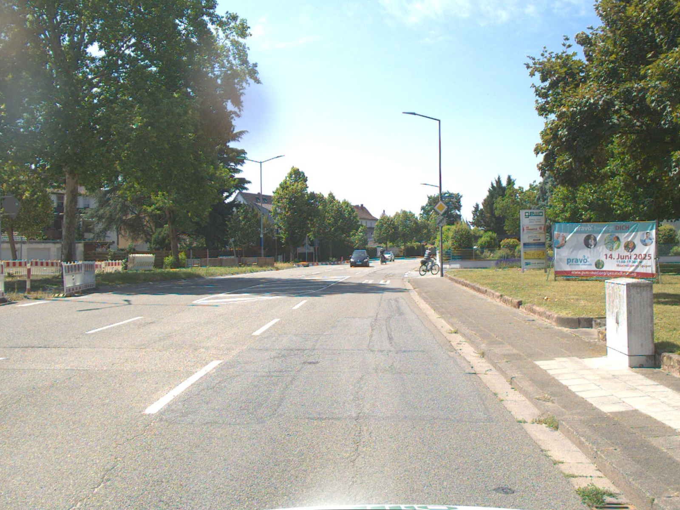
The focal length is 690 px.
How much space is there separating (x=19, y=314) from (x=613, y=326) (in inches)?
521

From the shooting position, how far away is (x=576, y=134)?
14384 mm

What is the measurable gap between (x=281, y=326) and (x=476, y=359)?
5222 mm

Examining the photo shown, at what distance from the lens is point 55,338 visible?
39.1 ft

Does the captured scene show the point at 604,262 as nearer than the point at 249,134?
Yes

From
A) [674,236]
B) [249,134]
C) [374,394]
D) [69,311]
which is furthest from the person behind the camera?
[249,134]

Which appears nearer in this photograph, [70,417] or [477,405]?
[70,417]

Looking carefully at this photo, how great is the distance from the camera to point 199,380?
8.23 m

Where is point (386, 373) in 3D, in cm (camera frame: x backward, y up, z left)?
(-863, -142, -58)

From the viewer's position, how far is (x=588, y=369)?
808 centimetres

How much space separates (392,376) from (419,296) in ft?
53.3

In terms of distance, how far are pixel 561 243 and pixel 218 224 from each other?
57.7 meters

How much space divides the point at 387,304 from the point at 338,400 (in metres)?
13.2

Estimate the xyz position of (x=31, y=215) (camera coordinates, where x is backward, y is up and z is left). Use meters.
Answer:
(-45.78, 2.48, 20.19)

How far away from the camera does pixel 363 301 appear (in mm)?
21533

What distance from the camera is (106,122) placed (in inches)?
1193

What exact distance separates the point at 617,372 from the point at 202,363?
5301 millimetres

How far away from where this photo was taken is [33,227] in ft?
151

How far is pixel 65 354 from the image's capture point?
33.5 ft

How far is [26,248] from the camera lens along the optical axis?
57.9 metres

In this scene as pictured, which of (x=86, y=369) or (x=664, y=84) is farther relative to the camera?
(x=664, y=84)

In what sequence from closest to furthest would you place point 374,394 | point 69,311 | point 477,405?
1. point 477,405
2. point 374,394
3. point 69,311

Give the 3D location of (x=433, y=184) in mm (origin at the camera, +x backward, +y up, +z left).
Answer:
(-39679, 3928, -5425)
